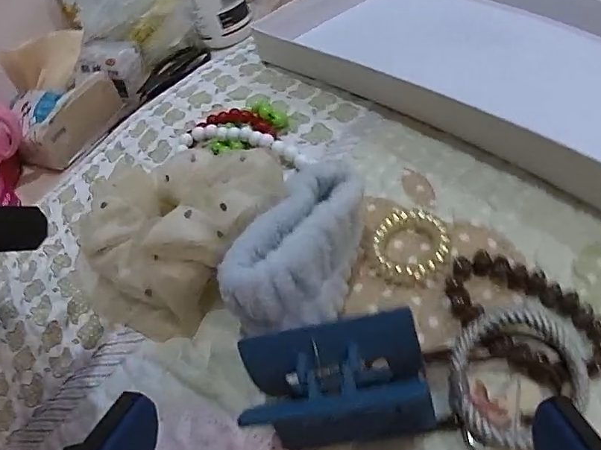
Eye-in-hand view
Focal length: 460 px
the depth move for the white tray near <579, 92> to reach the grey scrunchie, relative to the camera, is closer
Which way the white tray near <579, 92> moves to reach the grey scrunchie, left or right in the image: left.
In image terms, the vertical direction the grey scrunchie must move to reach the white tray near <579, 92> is up.
